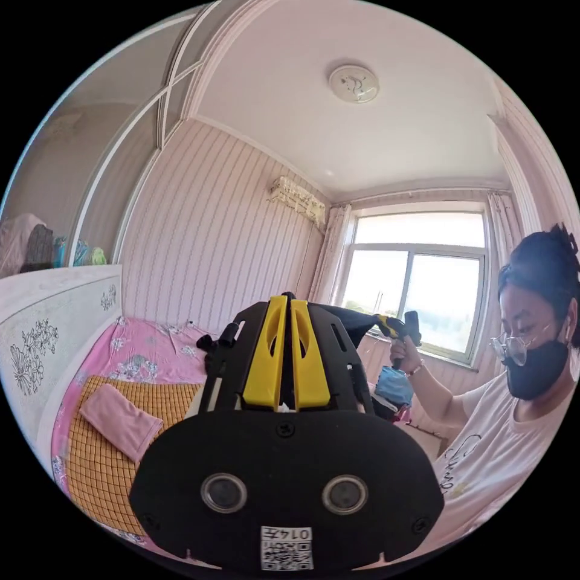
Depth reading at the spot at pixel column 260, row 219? It's 207 cm away.
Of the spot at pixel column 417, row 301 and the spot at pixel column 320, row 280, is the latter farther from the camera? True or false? True.
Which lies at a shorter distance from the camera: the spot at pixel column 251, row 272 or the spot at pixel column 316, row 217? The nearer one is the spot at pixel column 251, row 272.
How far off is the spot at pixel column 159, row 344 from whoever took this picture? The camera is 115 cm from the spot at pixel column 159, row 344.
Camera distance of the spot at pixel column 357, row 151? That's 156 cm.
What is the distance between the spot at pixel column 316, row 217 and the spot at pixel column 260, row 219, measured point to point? I'd say 93 cm.
